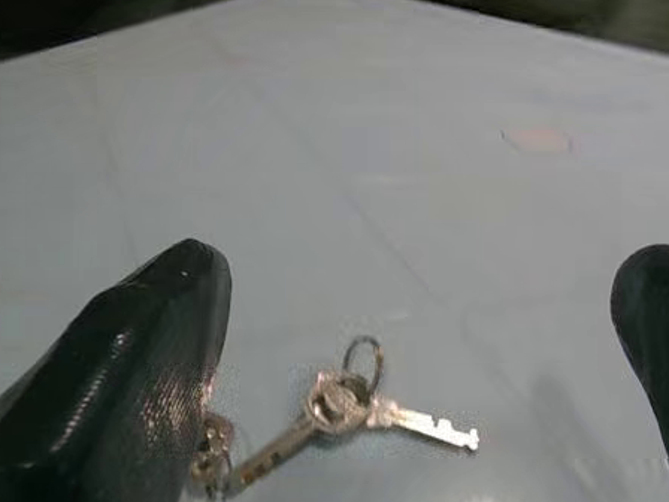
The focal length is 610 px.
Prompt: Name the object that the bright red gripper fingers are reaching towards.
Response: The fingers are black, not red; they're near some keys.

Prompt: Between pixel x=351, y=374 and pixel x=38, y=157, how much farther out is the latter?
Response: about 12.2 cm

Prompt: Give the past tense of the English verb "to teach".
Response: The past tense of "to teach" is "taught".

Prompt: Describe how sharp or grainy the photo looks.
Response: The photo is rather soft and low in resolution, with blurry details and some visible noise.

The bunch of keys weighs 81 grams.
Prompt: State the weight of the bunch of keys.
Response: The bunch of keys weighs 81 grams.

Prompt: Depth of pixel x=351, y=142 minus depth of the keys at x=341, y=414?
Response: about 18.8 cm

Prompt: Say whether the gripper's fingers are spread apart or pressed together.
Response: The gripper's fingers are spread apart.

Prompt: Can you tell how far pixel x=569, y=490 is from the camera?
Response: about 17.4 cm

